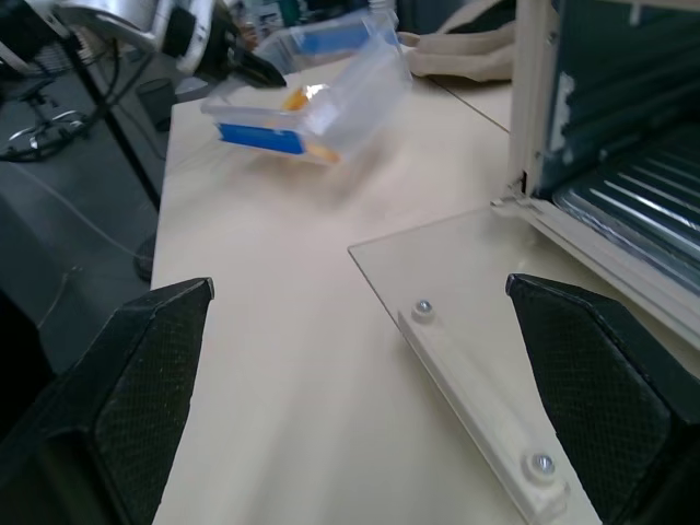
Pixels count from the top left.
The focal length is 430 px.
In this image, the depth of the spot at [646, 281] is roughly 22.8 centimetres.
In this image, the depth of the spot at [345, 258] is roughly 34.2 centimetres.
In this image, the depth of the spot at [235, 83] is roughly 47.1 centimetres.
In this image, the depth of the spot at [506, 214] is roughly 30.7 centimetres.
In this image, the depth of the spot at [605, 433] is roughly 6.7 centimetres.
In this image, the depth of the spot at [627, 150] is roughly 32.7 centimetres.
